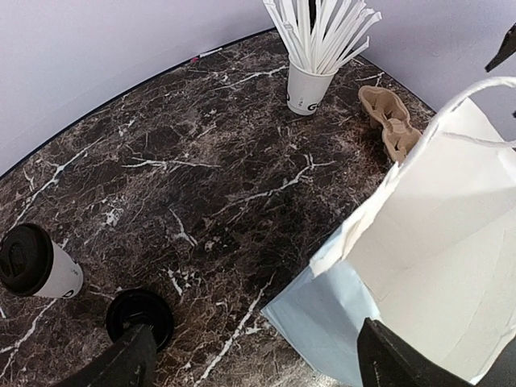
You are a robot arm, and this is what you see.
Which way, right or left in the camera view, would the loose round black lid at (140, 316) need to slide to close the horizontal gap with the round black plastic lid at (35, 263)? -> left
Suppose a light puff of air blows the round black plastic lid at (35, 263) slightly toward the camera's right. Do the round black plastic lid at (35, 263) and the loose round black lid at (140, 316) end up closer together or further apart? -> closer together
